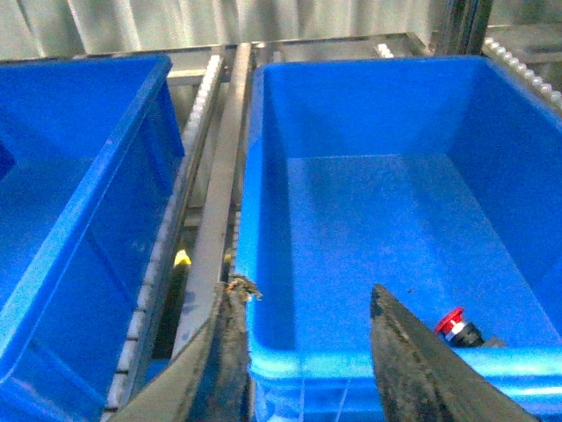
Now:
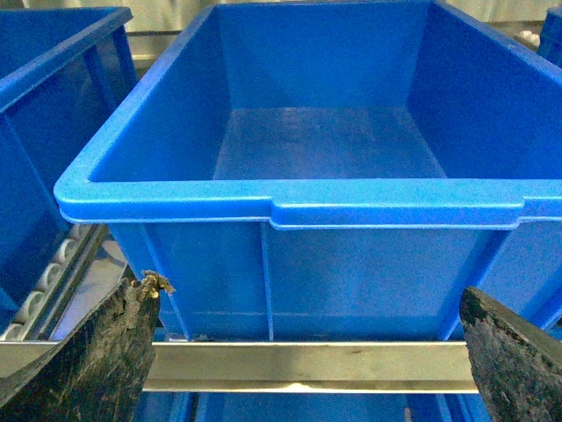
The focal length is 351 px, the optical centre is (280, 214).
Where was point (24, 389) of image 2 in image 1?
on the gripper
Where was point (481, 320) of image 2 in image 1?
on the gripper
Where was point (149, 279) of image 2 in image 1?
on the gripper
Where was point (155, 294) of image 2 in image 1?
on the gripper
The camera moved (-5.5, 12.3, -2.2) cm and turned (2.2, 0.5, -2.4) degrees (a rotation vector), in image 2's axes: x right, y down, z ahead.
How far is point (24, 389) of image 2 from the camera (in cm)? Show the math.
Same point in image 1: it moves with the camera, so can't triangulate
Depth by eye ≈ 6.3 cm
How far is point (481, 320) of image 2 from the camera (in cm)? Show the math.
Same point in image 1: it moves with the camera, so can't triangulate
Depth by eye ≈ 8.9 cm
